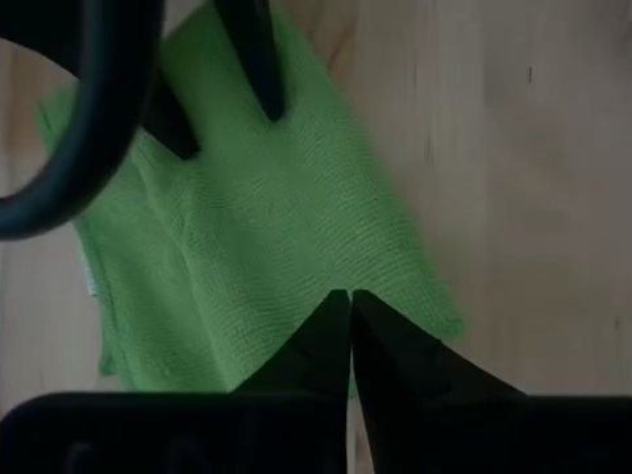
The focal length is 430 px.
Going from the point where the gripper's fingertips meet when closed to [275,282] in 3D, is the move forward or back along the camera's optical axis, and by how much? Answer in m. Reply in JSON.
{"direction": "forward", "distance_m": 0.056}

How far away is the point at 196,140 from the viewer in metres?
0.18

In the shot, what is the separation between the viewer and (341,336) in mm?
78

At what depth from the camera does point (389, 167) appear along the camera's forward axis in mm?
162

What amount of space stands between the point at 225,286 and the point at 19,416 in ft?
0.43

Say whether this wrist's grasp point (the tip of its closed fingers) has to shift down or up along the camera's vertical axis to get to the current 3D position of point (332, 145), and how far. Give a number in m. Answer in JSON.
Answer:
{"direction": "up", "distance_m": 0.055}

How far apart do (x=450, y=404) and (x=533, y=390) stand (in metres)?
0.11

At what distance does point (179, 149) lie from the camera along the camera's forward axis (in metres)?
0.17

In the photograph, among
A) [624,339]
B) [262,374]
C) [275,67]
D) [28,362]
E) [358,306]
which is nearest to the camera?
[262,374]

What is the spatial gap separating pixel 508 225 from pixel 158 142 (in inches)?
5.55

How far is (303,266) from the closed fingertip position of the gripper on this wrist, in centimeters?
5.6

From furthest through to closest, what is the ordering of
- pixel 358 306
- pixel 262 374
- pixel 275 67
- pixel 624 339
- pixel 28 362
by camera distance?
pixel 28 362 > pixel 275 67 > pixel 624 339 > pixel 358 306 > pixel 262 374

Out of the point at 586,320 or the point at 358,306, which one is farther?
the point at 586,320

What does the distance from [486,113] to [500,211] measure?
3.6 centimetres

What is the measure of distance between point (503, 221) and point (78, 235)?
0.579 feet

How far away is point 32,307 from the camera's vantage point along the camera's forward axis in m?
0.21

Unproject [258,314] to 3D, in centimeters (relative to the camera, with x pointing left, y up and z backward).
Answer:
(2.2, -2.9, -16.1)

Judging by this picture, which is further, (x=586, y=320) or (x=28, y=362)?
(x=28, y=362)

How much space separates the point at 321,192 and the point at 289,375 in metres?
0.11

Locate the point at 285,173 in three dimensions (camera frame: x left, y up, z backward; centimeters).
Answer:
(1.2, 2.5, -16.8)

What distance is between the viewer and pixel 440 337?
0.15 metres

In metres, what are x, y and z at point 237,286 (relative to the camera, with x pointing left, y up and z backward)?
(0.030, -0.019, -0.164)

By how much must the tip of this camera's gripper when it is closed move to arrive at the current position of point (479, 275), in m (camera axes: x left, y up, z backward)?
(-0.047, 0.006, -0.041)

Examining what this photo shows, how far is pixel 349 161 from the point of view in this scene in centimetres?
16.0

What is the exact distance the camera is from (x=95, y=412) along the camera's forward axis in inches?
1.34

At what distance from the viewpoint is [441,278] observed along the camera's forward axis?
152mm

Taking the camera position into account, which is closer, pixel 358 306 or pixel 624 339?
pixel 358 306
